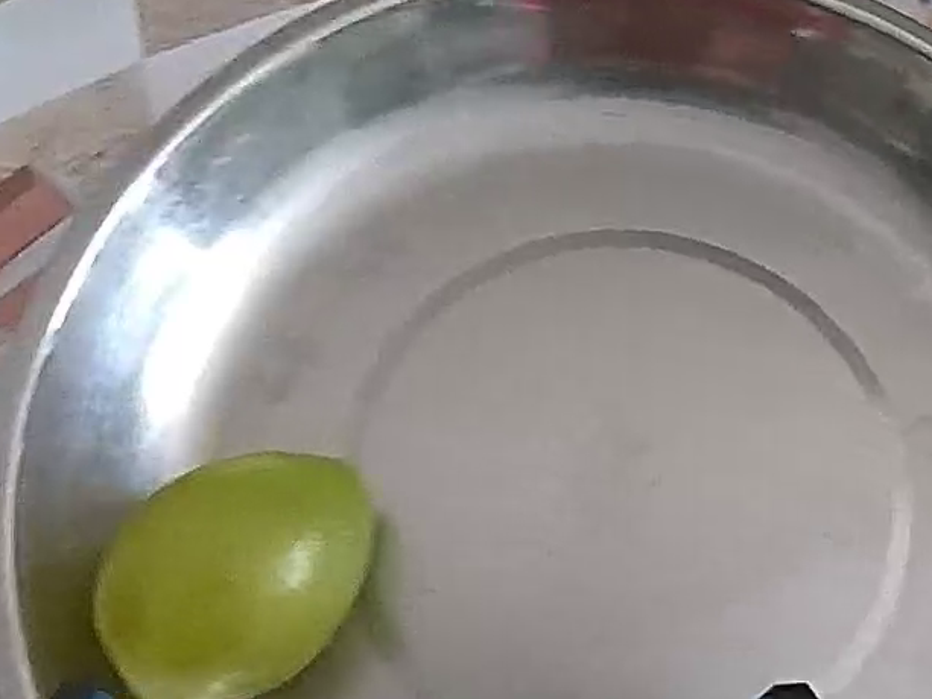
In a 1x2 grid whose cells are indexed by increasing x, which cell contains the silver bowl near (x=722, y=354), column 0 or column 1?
Column 1.
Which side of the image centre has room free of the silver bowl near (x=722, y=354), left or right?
Left.
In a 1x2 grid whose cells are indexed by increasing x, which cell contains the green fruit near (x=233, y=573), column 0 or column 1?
Column 0.
